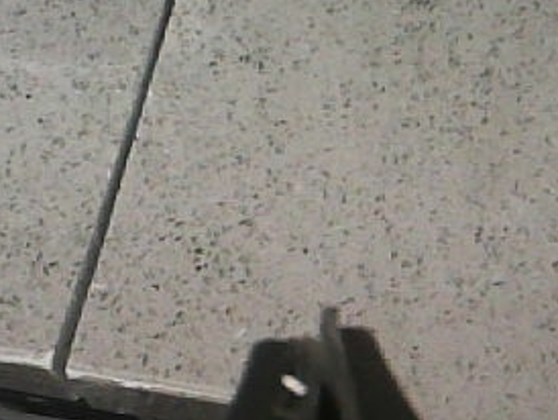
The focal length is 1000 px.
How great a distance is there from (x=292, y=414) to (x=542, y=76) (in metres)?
0.249

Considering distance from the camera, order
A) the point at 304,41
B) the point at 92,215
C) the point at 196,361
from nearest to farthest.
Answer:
the point at 196,361
the point at 92,215
the point at 304,41

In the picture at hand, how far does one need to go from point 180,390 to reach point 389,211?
81mm

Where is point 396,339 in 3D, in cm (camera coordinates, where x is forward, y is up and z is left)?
(28.7, -3.6, -3.3)

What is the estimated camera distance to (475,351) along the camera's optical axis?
0.284 metres

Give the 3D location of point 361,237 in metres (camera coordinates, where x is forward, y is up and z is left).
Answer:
(0.300, -0.008, -0.025)

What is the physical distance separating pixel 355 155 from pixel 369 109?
1.8 cm

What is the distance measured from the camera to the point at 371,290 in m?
0.294

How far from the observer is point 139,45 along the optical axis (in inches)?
13.11

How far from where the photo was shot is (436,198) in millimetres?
305

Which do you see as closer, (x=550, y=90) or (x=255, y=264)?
(x=255, y=264)

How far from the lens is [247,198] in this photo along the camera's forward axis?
0.308 m

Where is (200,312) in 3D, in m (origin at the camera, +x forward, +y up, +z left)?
(0.293, -0.030, 0.023)

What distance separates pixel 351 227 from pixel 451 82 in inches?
2.39

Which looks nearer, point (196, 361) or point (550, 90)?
point (196, 361)

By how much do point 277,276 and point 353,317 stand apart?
2.5 cm

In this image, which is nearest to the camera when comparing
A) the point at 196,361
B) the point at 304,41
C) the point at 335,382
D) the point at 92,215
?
the point at 335,382

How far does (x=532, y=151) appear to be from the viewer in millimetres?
310

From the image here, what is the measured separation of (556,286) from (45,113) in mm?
168

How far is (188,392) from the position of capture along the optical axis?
0.933ft

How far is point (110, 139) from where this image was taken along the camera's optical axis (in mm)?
318

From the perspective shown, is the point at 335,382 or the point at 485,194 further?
the point at 485,194

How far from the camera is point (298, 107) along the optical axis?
32.0cm
